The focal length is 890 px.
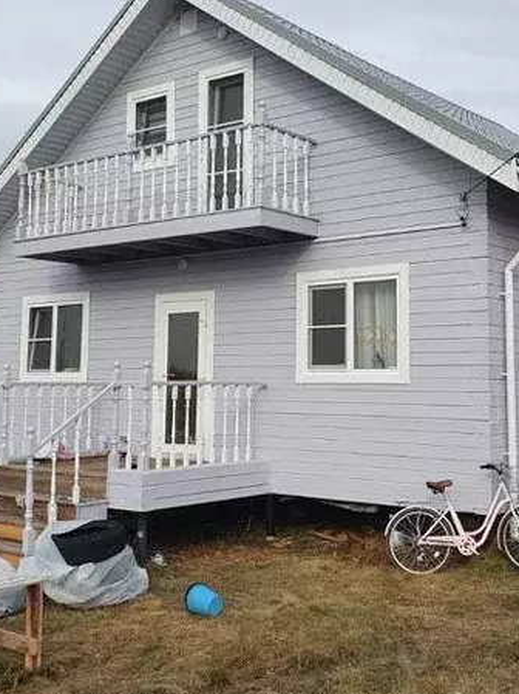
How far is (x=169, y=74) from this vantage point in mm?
12351

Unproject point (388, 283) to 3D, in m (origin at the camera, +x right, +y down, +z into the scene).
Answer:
(1.49, -0.73, 10.13)

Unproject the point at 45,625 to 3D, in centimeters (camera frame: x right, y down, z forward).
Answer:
(-171, 222, 741)

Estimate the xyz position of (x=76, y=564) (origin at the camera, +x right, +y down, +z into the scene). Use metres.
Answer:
(-1.58, 1.88, 7.96)

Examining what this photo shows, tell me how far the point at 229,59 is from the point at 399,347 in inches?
184

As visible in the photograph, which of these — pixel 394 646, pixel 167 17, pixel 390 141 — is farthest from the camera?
pixel 167 17

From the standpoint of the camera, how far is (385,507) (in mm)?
10591

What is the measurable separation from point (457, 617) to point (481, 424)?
251 cm

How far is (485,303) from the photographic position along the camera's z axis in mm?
9299

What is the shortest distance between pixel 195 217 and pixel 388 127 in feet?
8.11

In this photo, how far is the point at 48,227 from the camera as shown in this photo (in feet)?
40.5

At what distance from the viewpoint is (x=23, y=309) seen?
550 inches

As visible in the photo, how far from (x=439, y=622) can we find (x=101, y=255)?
7206 millimetres

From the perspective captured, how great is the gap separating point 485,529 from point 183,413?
463 centimetres

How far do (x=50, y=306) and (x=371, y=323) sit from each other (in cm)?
567

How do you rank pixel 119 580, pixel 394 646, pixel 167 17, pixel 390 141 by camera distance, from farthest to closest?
pixel 167 17 > pixel 390 141 > pixel 119 580 > pixel 394 646

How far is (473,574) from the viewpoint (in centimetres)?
871

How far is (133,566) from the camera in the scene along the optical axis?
8.49 metres

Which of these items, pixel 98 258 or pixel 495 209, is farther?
pixel 98 258

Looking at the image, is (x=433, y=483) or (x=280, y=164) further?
(x=280, y=164)

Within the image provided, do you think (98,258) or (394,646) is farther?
(98,258)

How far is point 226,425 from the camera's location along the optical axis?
1075cm

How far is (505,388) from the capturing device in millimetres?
9458
